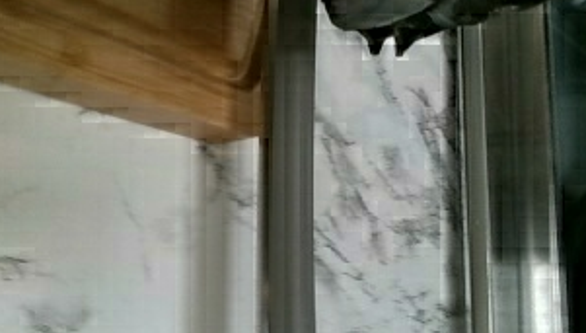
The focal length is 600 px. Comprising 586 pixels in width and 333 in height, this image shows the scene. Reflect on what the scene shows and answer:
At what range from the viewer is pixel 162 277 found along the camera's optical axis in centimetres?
19.3

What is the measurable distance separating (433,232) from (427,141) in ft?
0.16

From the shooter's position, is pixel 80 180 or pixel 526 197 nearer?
pixel 80 180

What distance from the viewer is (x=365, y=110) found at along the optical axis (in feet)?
0.93

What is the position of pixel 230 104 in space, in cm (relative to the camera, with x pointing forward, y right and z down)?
(19.6, -2.0, -2.0)

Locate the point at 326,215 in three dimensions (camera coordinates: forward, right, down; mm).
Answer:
(255, 14, 21)

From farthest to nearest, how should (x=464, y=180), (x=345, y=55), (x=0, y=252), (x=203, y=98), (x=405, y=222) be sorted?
1. (x=464, y=180)
2. (x=405, y=222)
3. (x=345, y=55)
4. (x=203, y=98)
5. (x=0, y=252)

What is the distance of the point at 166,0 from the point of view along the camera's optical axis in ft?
0.58

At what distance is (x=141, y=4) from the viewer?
0.17 m

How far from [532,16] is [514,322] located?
16.0 cm

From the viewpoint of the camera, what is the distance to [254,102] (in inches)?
8.01

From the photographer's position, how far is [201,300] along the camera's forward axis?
0.20 meters

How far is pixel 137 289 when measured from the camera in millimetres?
186

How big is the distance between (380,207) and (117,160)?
0.14 meters

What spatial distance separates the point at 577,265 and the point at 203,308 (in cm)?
21.2

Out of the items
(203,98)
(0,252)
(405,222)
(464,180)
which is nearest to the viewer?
(0,252)

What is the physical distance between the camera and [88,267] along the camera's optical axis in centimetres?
17.5

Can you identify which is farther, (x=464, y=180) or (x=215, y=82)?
(x=464, y=180)

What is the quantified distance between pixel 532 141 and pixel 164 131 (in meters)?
0.20

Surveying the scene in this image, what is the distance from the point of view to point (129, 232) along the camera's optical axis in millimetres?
185

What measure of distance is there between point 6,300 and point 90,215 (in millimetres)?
32

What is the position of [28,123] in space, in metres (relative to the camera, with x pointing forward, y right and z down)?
(0.164, -0.073, -0.012)
